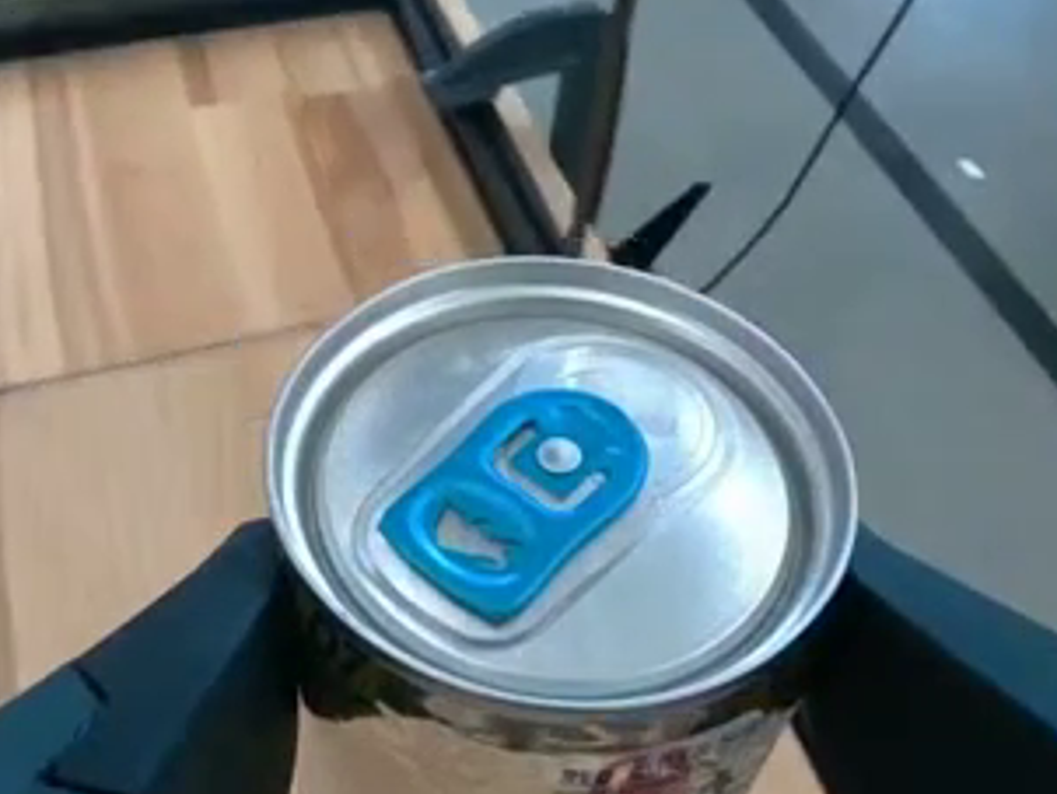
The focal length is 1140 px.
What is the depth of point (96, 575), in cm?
32.5
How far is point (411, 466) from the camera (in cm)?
10.2
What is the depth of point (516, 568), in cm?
9.4
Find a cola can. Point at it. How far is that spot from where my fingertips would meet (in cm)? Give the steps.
Where the fingertips would meet: pixel (566, 564), depth ≈ 10.9 cm
Cola can: pixel (561, 466), depth ≈ 10.1 cm
Forward = object depth - fingertip depth = 10.1 - 10.9 = -0.8 cm
Right of the fingertips ≈ -0.1 cm
Down from the fingertips ≈ -1.0 cm
Straight-line distance = √(forward² + right² + down²) = √((-0.8)² + (-0.1)² + (-1.0)²) = 1.3 cm
